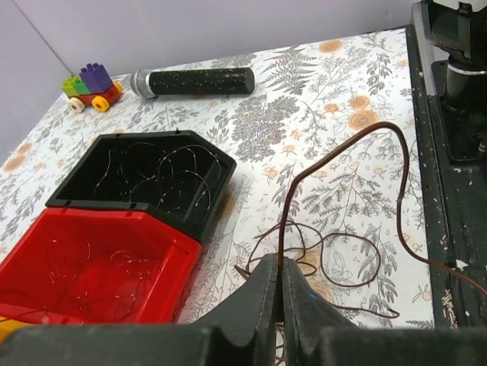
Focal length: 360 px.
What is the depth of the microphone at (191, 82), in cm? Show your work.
Actual span ≈ 3.8 cm
Edges: (191, 70), (192, 94)
Apparent span = sqrt((192 - 191)^2 + (94 - 70)^2) = 24 px
Depth = focal length * actual span / apparent span = 360 * 3.8 / 24 = 57.0 cm
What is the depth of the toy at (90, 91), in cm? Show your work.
Actual span ≈ 8.9 cm
Edges: (76, 75), (107, 109)
Apparent span = sqrt((107 - 76)^2 + (109 - 75)^2) = 46 px
Depth = focal length * actual span / apparent span = 360 * 8.9 / 46 = 69.7 cm
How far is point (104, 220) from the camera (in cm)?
36.2
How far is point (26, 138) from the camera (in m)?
0.675
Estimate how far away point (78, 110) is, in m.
0.681
